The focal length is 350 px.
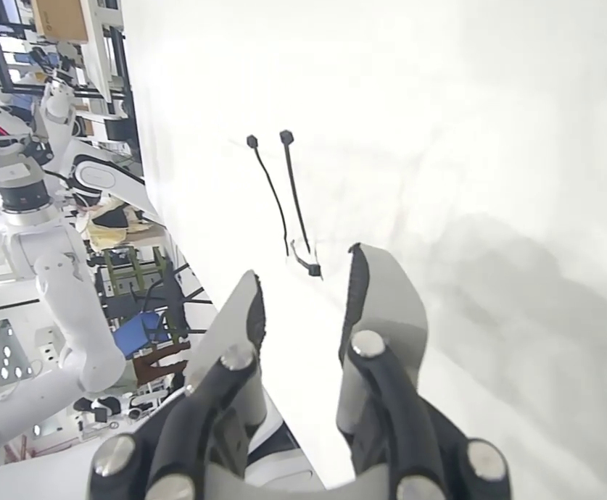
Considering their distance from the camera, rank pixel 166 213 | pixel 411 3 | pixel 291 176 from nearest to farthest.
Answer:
pixel 411 3, pixel 291 176, pixel 166 213

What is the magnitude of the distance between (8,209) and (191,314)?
3.28 metres

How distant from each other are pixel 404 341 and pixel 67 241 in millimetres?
695

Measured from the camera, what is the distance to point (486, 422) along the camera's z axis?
123 mm

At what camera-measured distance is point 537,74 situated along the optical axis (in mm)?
96

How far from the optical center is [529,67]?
0.10 m

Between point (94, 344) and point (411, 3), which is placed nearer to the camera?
point (411, 3)

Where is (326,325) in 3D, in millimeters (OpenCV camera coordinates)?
(17, 51, 211)

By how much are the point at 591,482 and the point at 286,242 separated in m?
0.19

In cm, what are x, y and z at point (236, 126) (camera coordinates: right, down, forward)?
(-5.3, -9.9, 28.0)

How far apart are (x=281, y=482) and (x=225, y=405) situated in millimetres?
553

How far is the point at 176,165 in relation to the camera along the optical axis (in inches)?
18.73

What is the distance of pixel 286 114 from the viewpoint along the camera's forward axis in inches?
8.37

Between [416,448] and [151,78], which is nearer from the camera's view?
[416,448]

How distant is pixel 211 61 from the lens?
298mm

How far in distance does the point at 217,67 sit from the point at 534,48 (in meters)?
0.26

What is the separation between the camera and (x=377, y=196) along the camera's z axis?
156 millimetres

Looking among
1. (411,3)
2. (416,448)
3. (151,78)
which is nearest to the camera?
(416,448)

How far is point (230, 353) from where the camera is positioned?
8.0 centimetres

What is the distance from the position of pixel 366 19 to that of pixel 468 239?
0.332 ft

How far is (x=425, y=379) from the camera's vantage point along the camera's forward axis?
146 mm

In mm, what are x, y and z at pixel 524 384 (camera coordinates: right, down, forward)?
(78, 48, 109)

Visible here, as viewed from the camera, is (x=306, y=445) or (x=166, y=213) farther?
(x=166, y=213)
